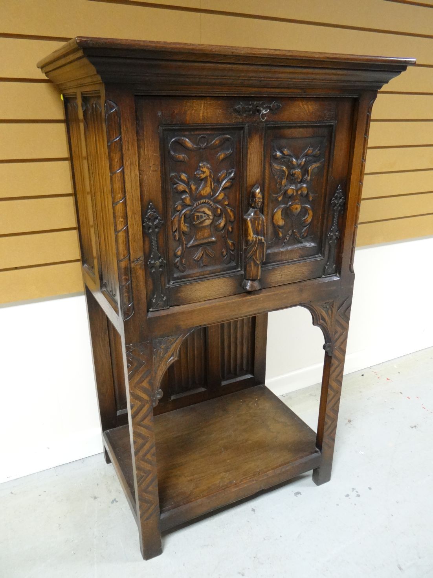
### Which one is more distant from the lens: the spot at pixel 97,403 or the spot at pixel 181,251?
spot at pixel 97,403

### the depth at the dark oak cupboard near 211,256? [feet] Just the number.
5.1

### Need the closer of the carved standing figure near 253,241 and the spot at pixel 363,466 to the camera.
carved standing figure near 253,241

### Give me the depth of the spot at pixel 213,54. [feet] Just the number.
4.3

